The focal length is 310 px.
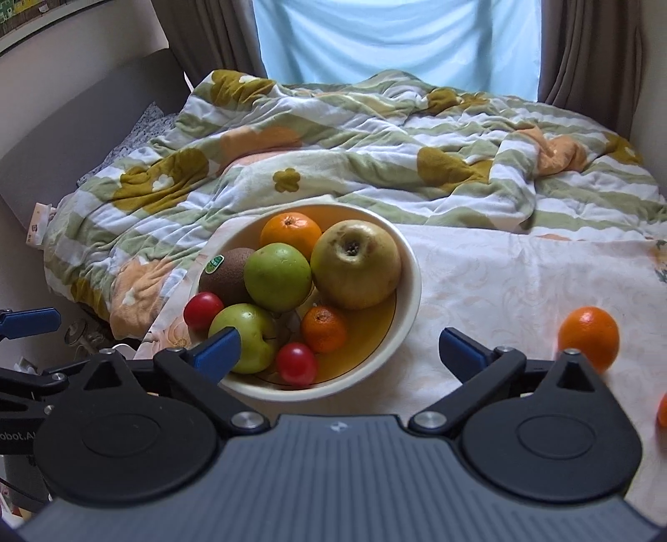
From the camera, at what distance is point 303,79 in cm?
135.9

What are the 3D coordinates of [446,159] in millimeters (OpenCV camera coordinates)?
(235, -208, 618)

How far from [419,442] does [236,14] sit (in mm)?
1483

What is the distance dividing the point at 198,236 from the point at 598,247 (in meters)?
0.729

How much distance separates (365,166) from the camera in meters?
0.667

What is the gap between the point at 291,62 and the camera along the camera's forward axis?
1.302 m

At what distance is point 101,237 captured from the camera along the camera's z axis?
0.672 metres

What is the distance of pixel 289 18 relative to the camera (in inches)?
44.33

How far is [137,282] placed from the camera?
59.5 centimetres

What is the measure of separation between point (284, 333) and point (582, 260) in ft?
0.981

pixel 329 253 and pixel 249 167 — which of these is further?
pixel 249 167

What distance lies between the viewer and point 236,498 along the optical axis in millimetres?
35

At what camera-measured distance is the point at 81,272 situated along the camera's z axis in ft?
2.152

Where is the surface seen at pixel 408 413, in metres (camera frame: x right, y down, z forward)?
(0.050, 0.110, 0.193)

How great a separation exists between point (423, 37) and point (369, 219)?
4.054 feet

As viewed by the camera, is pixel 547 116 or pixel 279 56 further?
pixel 279 56

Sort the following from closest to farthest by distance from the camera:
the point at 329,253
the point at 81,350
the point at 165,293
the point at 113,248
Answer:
1. the point at 329,253
2. the point at 165,293
3. the point at 113,248
4. the point at 81,350
